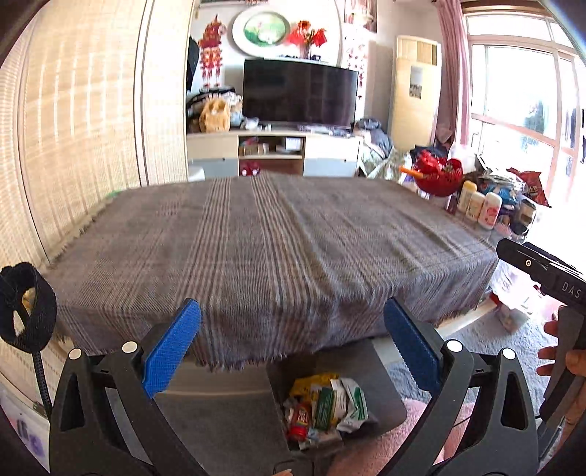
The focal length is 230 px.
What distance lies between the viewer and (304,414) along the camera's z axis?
1.106 feet

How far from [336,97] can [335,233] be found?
6.377 feet

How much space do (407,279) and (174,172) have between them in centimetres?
110.0

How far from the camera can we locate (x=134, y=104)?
1.790 ft

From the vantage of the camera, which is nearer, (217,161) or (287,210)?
(287,210)

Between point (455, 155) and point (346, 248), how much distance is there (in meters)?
0.885

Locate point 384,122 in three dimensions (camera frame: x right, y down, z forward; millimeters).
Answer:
(985, -1231, 2093)

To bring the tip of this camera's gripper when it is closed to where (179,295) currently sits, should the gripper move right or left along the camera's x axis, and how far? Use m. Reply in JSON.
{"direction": "left", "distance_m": 0.143}

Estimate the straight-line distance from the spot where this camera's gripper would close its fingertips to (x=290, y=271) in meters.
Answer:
0.179

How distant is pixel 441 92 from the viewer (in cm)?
155.5

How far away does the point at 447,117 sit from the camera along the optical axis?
5.376 ft

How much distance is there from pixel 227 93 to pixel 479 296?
2022 millimetres

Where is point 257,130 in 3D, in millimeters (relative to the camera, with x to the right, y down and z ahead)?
(-273, -799, 1571)

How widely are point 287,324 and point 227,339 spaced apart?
0.083 meters

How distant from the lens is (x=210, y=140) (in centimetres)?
147.1

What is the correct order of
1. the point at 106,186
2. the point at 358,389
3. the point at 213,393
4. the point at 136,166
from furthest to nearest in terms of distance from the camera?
the point at 136,166
the point at 106,186
the point at 213,393
the point at 358,389

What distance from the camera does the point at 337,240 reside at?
0.388 m

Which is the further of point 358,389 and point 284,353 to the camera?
point 358,389

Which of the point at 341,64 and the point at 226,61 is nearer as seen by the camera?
the point at 226,61

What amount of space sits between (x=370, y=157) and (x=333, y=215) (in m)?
1.614

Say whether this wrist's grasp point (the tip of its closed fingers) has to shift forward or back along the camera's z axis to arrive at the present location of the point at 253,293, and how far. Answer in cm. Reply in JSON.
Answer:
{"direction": "forward", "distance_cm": 13.8}

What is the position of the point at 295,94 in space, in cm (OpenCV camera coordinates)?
(2.2, -126.5, 173.8)

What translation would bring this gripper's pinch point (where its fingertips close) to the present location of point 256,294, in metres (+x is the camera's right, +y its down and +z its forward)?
(-0.044, 0.036, 0.137)

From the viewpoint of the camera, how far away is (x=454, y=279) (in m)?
0.335

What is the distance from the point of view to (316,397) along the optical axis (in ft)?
1.145

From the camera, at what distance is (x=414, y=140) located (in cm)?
179.4

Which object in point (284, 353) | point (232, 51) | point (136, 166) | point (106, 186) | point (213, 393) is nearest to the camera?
point (284, 353)
